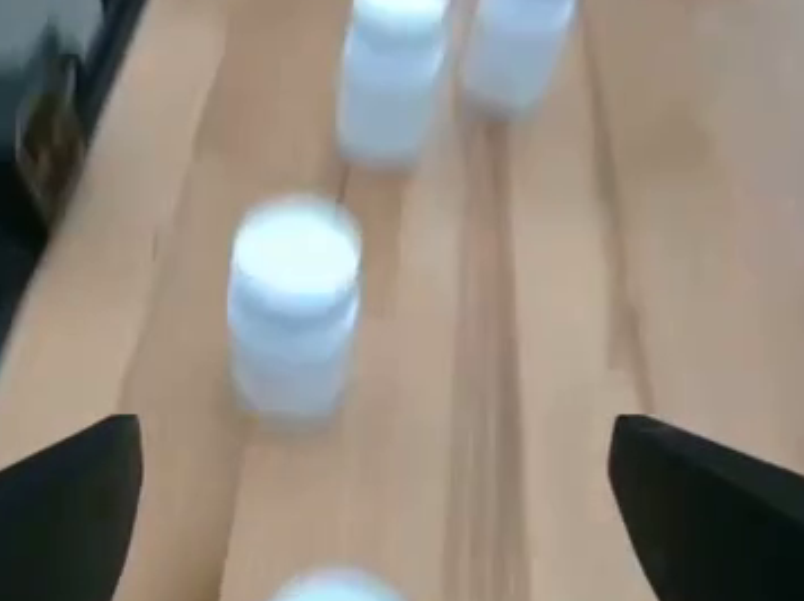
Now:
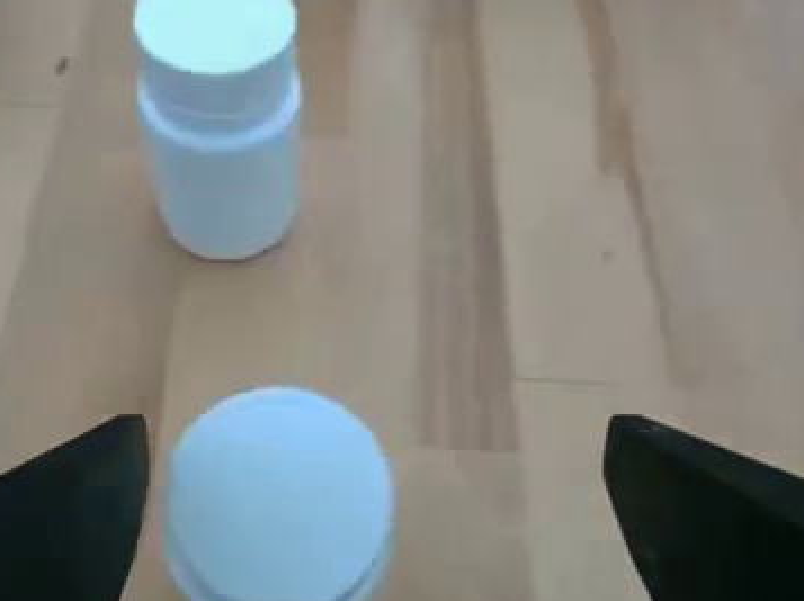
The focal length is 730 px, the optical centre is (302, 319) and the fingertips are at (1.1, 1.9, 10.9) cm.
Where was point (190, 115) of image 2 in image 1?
[270, 328]
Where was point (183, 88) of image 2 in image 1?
[266, 298]
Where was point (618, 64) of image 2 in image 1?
[630, 270]
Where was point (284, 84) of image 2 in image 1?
[346, 306]
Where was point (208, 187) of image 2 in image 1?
[277, 379]
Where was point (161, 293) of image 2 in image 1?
[230, 453]
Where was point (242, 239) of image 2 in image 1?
[299, 419]
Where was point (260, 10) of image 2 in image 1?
[328, 249]
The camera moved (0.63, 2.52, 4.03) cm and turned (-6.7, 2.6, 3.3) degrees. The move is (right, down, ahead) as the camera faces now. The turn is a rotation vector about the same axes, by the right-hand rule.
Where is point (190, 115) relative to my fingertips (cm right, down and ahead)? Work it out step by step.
In image 1: (270, 328)
Lens distortion: small
Without the rotation = (270, 328) rotated by (6.7, -2.6, -3.3) degrees = (235, 245)
Shift in y = 245 - 115 = 130 px
Pixels from centre = 245 - 319 = -74 px
Depth = (focal length * move down - pixels from centre * move ahead) / shift = (730 * 2.52 - (-74) * 4.03) / 130 = (1839.6 - (-298.22)) / 130 = 2137.82 / 130 = 16.4 cm
Right of the camera = (x - centre x) * depth / focal length = (190 - 302) * 16.4 / 730 = -2.5 cm
Down from the camera = (y - centre y) * depth / focal length = (115 - 319) * 16.4 / 730 = -4.6 cm
From the fingertips = (right, down, depth) - fingertips = (-2.5, -4.6, 16.4) - (1.1, 1.9, 10.9) = (-3.6, -6.5, 5.5) cm
Is that point where the fingertips would close? no
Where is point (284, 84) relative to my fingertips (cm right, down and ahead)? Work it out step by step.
In image 1: (346, 306)
Lens distortion: small
Without the rotation = (346, 306) rotated by (6.7, -2.6, -3.3) degrees = (310, 219)
Shift in y = 219 - 84 = 135 px
Pixels from centre = 219 - 319 = -100 px
Depth = (focal length * move down - pixels from centre * move ahead) / shift = (730 * 2.52 - (-100) * 4.03) / 135 = (1839.6 - (-403)) / 135 = 2242.6 / 135 = 16.6 cm
Right of the camera = (x - centre x) * depth / focal length = (284 - 302) * 16.6 / 730 = -0.4 cm
Down from the camera = (y - centre y) * depth / focal length = (84 - 319) * 16.6 / 730 = -5.3 cm
From the fingertips = (right, down, depth) - fingertips = (-0.4, -5.3, 16.6) - (1.1, 1.9, 10.9) = (-1.5, -7.2, 5.7) cm
Is that point where the fingertips would close? no
